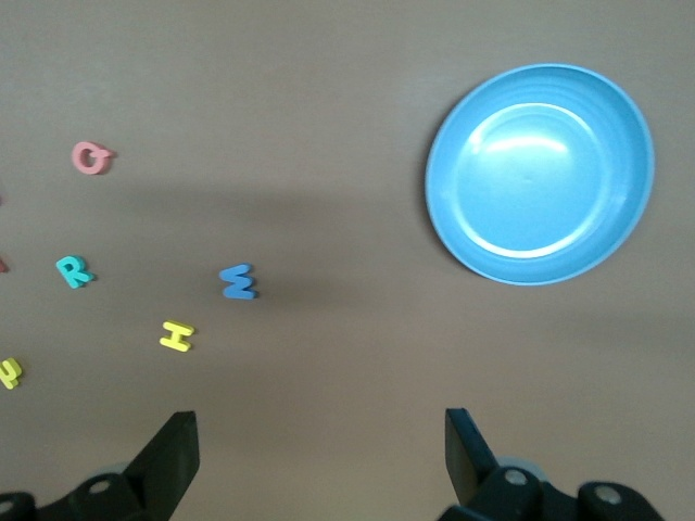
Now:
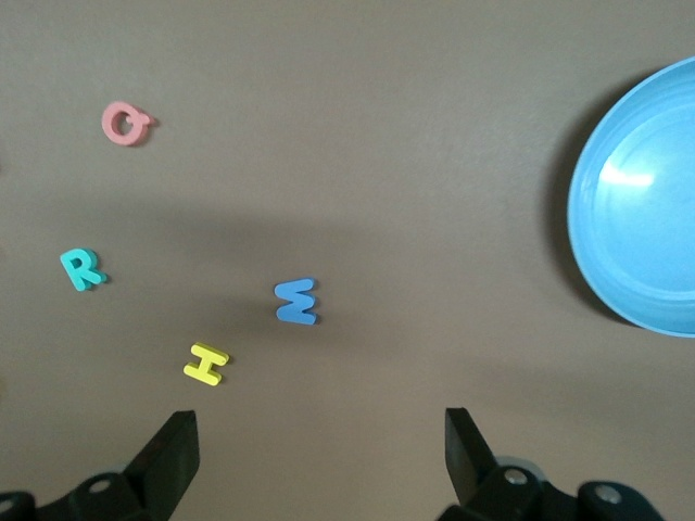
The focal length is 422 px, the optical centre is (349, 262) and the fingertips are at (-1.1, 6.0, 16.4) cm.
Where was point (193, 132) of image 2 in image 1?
[144, 159]
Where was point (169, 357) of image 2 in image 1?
[148, 333]
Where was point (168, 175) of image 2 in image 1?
[129, 193]
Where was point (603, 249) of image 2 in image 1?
[460, 219]
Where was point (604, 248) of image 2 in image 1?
[461, 218]
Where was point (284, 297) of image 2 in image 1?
[227, 280]
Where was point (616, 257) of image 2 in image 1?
[471, 225]
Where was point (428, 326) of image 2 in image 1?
[340, 291]
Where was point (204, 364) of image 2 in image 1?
[175, 335]
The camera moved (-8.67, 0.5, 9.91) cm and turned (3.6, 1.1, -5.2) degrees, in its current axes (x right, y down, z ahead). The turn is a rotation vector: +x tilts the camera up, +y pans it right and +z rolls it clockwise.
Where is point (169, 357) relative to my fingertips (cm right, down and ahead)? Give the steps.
Same point in image 1: (148, 333)
Lens distortion: small
With the camera's turn undone = (148, 333) rotated by (-3.6, -1.1, 5.2) degrees = (129, 342)
Disparity in x = 129 − 169 = -40 px
Pixels from centre = 129 − 349 = -220 px
Depth = (focal length × move right − pixels from centre × move ahead) ÷ disparity = (422 × (-8.67) − (-220) × 9.91) ÷ (-40) = (-3658.74 − (-2180.2)) ÷ (-40) = -1478.54 ÷ (-40) = 37.0 cm
Right of the camera ≈ -15.9 cm
Down from the camera ≈ 8.5 cm
Offset = (right, down, depth) − fingertips = (-15.9, 8.5, 37.0) − (-1.1, 6.0, 16.4) = (-14.8, 2.5, 20.6) cm
Between the fingers? no
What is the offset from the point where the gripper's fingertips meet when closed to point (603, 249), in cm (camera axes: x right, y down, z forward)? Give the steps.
Same point in image 1: (460, 219)
Lens distortion: small
With the camera's turn undone = (460, 219) rotated by (-3.6, -1.1, 5.2) degrees = (453, 256)
Disparity in x = 453 − 603 = -150 px
Pixels from centre = 453 − 349 = 104 px
Depth = (focal length × move right − pixels from centre × move ahead) ÷ disparity = (422 × (-8.67) − 104 × 9.91) ÷ (-150) = (-3658.74 − 1030.64) ÷ (-150) = -4689.38 ÷ (-150) = 31.3 cm
Right of the camera ≈ 19.0 cm
Down from the camera ≈ -1.0 cm
Offset = (right, down, depth) − fingertips = (19.0, -1.0, 31.3) − (-1.1, 6.0, 16.4) = (20.1, -7.0, 14.9) cm
Between the fingers? no
